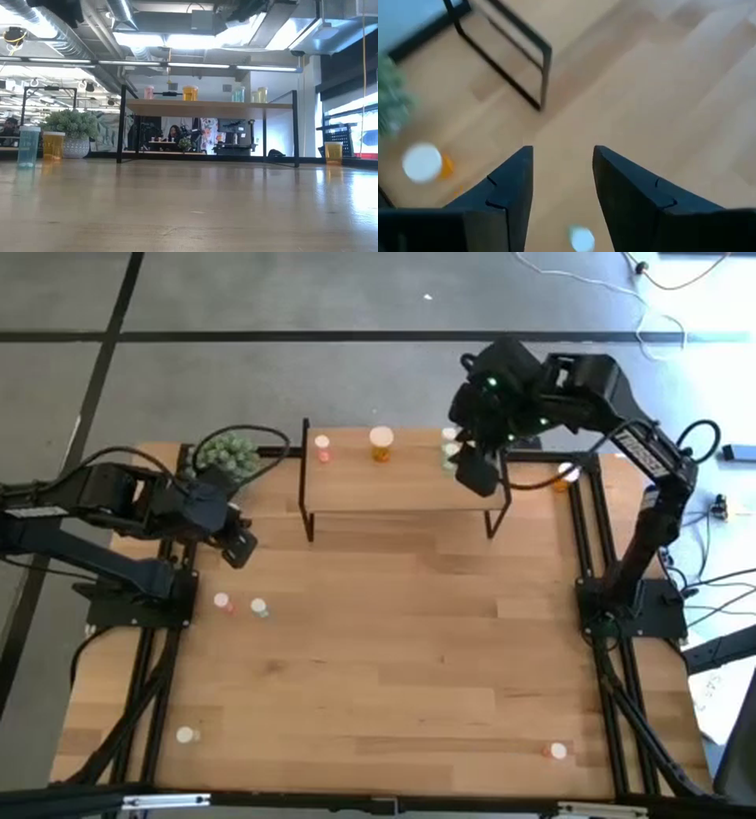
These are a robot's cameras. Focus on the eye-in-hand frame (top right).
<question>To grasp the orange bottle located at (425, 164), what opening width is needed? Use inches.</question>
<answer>1.9 in</answer>
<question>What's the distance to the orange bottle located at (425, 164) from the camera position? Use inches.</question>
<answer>12.0 in</answer>
